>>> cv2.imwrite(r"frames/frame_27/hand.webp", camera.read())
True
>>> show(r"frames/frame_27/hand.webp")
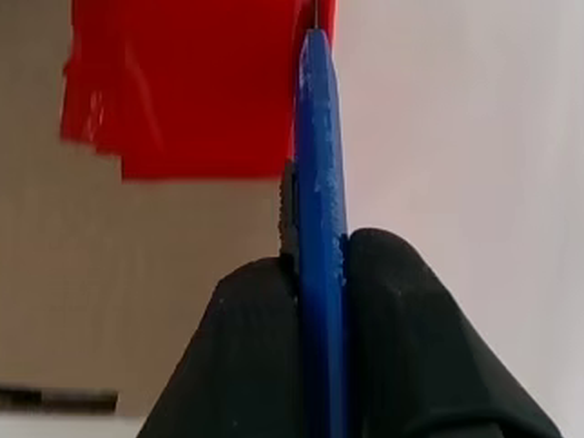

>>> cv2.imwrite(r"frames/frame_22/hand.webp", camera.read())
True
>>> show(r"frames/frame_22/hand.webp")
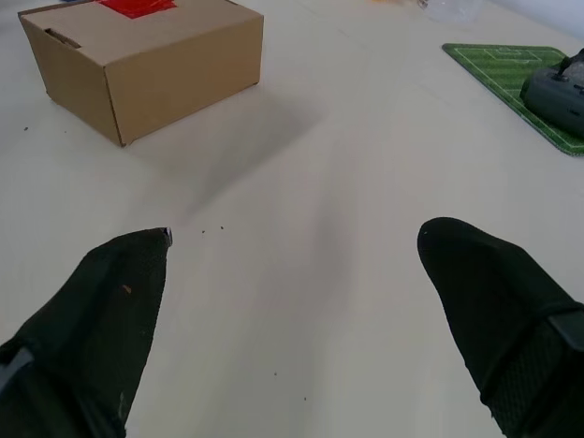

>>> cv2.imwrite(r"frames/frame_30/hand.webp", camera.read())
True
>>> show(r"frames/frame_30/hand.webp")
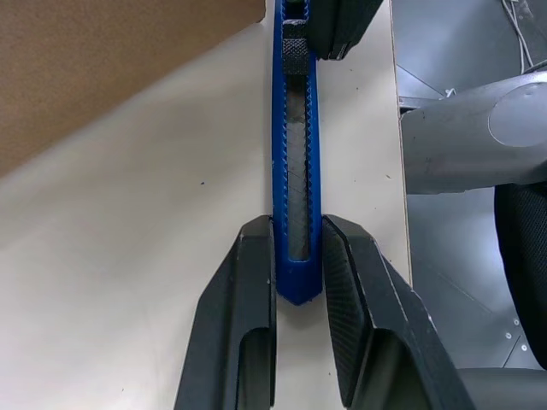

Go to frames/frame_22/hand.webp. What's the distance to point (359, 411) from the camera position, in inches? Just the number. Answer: 6
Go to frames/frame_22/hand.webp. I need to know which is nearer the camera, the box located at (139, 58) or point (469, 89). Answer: box located at (139, 58)
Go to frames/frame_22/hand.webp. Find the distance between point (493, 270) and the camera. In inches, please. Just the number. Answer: 3
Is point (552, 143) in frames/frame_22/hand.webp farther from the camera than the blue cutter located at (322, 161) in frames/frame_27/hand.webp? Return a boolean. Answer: True
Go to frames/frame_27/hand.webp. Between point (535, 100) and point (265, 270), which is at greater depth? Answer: point (535, 100)
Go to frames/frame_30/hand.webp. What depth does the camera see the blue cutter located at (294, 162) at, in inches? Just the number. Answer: 4
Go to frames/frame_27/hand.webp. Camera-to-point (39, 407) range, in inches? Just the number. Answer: 4
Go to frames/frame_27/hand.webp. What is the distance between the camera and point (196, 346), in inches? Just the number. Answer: 3
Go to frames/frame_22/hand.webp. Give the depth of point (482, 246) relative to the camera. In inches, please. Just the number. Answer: 3
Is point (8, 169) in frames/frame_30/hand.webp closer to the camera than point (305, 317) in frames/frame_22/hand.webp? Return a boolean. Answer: True
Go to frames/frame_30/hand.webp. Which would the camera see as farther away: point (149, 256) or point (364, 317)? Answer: point (149, 256)
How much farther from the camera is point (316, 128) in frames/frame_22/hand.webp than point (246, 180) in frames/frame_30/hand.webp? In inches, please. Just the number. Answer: 8
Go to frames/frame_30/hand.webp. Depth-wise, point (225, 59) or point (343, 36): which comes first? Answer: point (343, 36)
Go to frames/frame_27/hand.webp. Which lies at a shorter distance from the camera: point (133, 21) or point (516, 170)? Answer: point (133, 21)
